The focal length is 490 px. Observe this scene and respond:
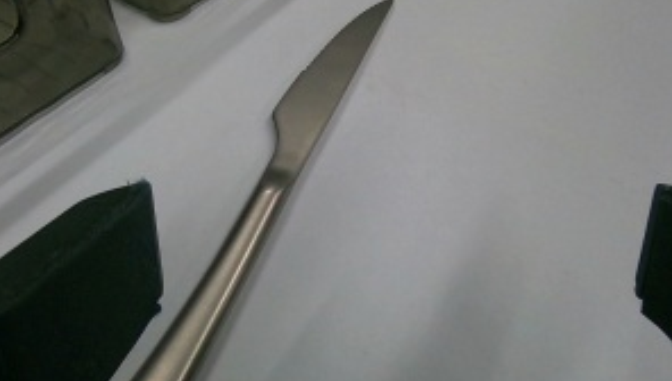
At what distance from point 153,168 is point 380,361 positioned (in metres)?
0.098

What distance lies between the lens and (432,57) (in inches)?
8.34

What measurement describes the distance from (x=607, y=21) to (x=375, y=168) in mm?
159

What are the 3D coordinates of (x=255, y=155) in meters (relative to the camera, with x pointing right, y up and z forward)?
(-0.028, 0.013, 0.175)

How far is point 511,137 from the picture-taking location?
18.7 centimetres

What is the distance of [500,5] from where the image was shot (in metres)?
0.240

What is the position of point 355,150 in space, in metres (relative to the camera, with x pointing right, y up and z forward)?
(0.007, 0.015, 0.179)

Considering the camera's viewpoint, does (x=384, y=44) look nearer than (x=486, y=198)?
No

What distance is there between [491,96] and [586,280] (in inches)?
3.27

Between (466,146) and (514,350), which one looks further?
(466,146)

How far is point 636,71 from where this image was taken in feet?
0.709

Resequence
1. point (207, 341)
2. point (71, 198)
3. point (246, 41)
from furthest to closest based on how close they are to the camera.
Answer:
point (246, 41), point (71, 198), point (207, 341)

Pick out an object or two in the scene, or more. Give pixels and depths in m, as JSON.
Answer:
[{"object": "knife", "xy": [298, 137], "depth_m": 0.179}]

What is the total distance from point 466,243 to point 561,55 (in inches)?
4.63

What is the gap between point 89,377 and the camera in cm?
6.8

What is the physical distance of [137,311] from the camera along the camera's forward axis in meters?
0.079

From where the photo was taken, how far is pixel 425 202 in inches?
6.57

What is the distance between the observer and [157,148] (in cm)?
17.4
